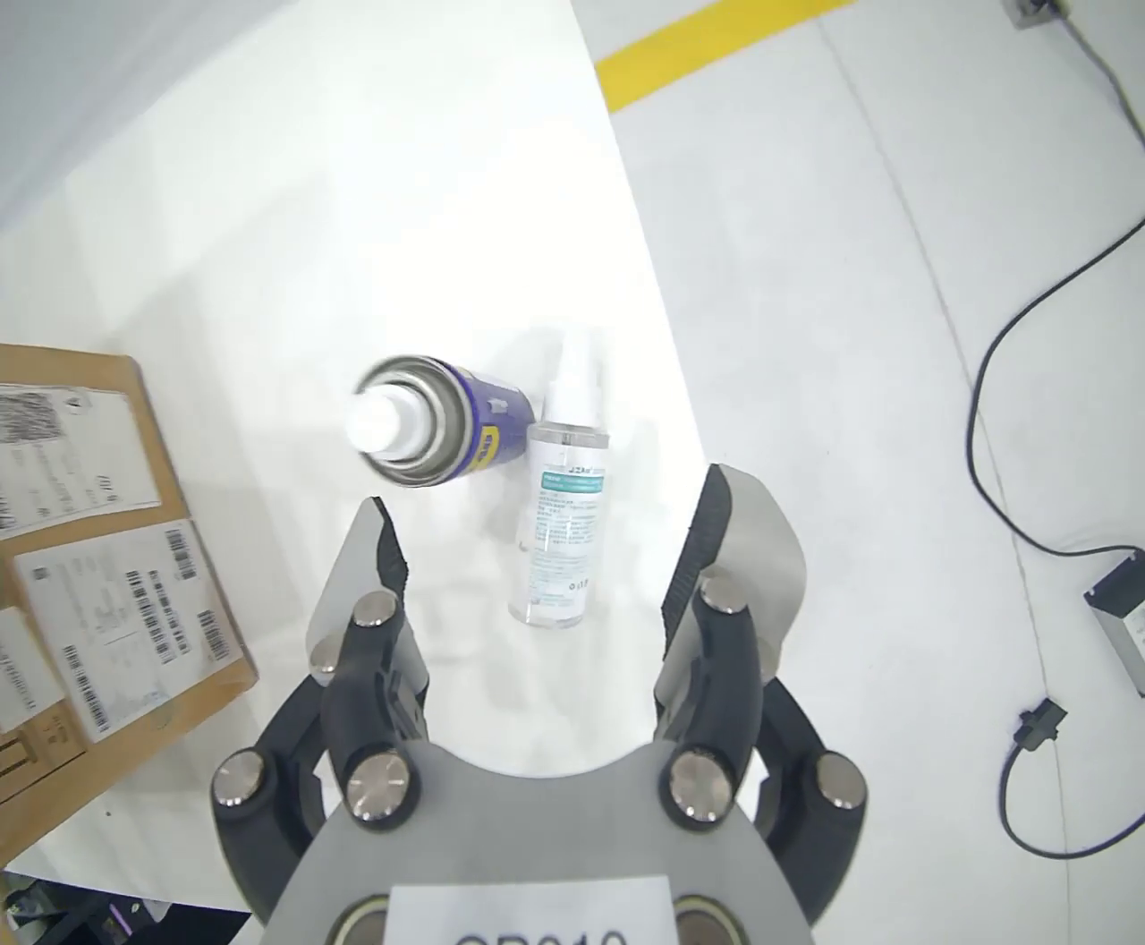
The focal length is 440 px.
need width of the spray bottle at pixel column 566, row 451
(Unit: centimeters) About 3.5 cm
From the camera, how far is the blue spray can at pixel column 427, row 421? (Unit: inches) About 5.1 in
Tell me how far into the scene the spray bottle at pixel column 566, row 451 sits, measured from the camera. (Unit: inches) About 7.8 in
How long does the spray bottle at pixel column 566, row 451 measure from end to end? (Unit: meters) About 0.147 m
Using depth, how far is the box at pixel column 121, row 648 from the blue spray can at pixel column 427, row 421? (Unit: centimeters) About 24.5 cm
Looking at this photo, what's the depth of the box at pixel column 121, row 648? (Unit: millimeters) About 222 mm
